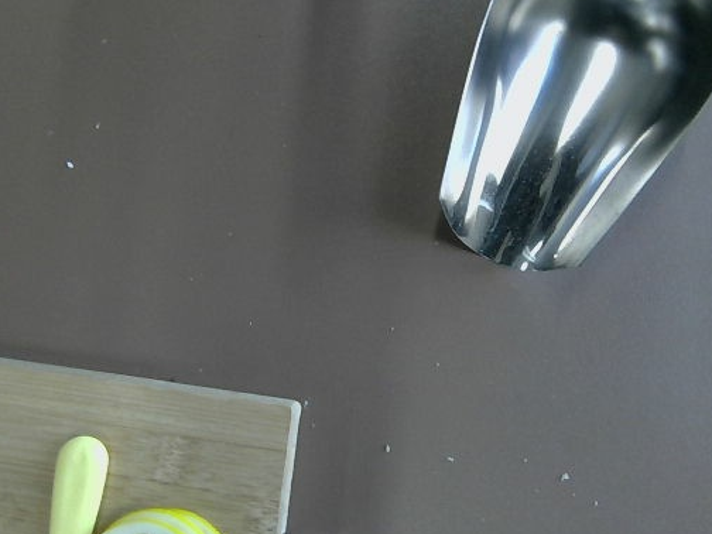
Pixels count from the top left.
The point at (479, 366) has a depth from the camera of 30 centimetres.
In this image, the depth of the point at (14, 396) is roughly 31 centimetres.
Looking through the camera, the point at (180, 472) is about 30 centimetres away.
